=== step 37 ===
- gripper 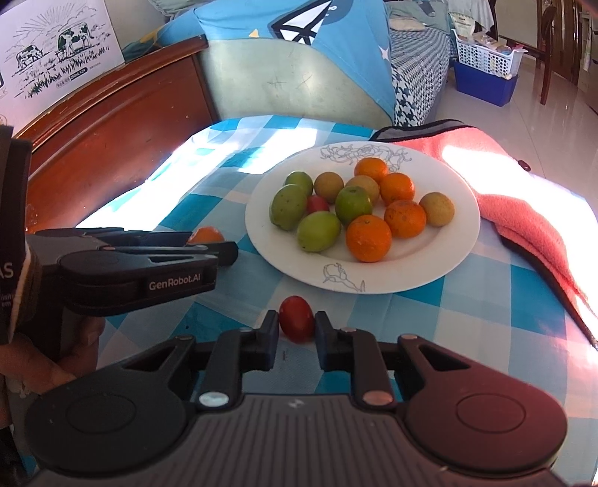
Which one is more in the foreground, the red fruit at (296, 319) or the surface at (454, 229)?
The red fruit at (296, 319).

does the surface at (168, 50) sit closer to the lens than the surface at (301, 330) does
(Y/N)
N.

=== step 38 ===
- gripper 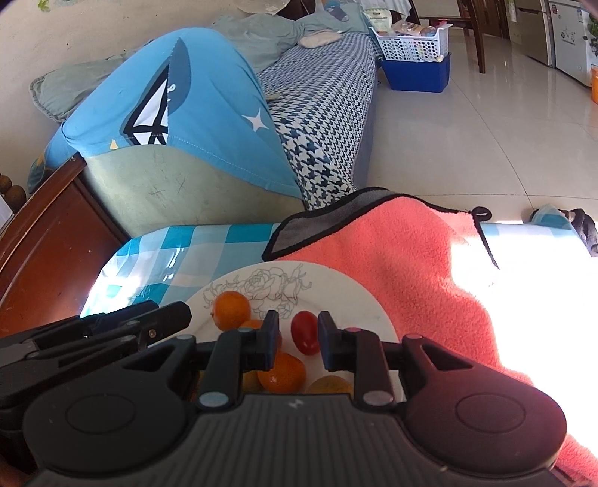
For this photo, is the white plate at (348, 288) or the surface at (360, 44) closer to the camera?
The white plate at (348, 288).

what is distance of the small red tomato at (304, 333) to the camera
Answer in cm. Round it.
16 centimetres.

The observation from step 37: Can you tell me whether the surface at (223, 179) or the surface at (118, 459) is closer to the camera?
The surface at (118, 459).

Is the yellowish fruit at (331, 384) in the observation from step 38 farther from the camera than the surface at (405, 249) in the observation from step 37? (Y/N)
N.

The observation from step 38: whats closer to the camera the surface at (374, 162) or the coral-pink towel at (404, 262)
The coral-pink towel at (404, 262).

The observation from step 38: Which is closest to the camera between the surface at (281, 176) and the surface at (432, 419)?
The surface at (432, 419).

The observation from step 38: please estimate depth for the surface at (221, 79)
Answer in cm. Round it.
21 centimetres.

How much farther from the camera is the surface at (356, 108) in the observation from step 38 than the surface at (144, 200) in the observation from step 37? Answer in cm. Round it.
36 centimetres.

